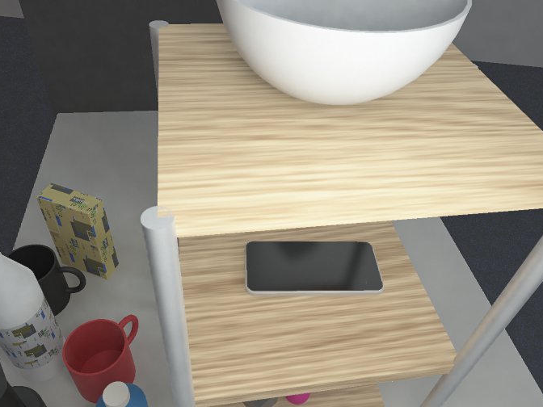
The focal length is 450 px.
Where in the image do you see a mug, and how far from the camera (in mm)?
[99, 354], 711 mm

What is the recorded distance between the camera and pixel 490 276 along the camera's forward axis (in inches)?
78.14

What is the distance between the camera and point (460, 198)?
282 mm

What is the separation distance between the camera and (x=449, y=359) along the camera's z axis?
0.467m

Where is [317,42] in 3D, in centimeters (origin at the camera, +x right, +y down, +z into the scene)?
(2.6, -9.3, 26.4)

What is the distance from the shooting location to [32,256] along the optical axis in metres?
0.756

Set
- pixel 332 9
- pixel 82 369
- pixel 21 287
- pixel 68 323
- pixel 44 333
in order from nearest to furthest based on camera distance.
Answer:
1. pixel 332 9
2. pixel 21 287
3. pixel 44 333
4. pixel 82 369
5. pixel 68 323

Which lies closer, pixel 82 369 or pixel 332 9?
pixel 332 9

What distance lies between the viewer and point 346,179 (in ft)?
0.929

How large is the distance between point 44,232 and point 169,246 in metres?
0.742

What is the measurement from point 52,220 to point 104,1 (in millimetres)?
549

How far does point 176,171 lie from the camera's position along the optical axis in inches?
10.93

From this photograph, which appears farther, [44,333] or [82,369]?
[82,369]

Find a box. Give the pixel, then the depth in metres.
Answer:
(79, 229), 0.737 metres

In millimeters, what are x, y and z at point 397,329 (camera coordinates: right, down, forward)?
(135, 134, 488)

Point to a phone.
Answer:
(311, 269)

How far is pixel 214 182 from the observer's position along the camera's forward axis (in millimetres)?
273

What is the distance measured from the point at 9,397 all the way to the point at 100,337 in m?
0.150

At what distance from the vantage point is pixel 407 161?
0.301 meters

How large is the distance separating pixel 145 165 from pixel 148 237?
843 mm

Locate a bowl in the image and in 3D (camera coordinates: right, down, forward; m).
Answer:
(341, 52), at (0.041, -0.088, 0.266)
